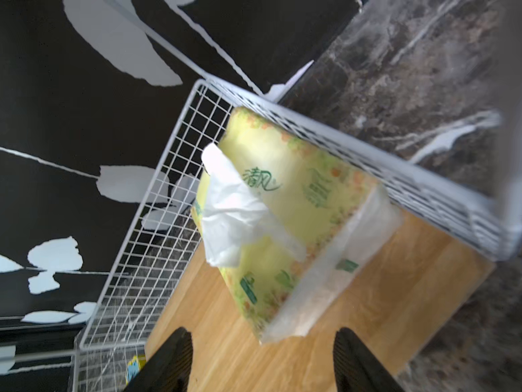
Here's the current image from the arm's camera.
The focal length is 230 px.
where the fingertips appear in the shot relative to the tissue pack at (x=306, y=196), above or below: below
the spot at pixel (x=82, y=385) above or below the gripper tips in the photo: below
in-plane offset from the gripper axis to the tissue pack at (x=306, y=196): 2.2 cm to the right; 4.3 cm up
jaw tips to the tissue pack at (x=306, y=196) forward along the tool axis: 3.9 cm
